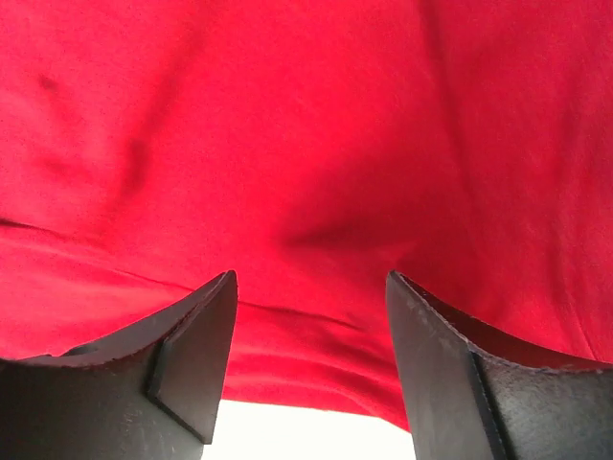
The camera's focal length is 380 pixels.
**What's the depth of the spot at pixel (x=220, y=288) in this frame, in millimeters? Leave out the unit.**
123

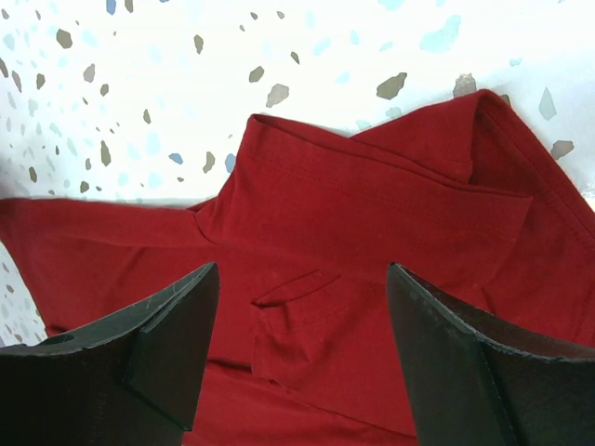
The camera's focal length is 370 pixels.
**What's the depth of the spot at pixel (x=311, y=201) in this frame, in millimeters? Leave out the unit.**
249

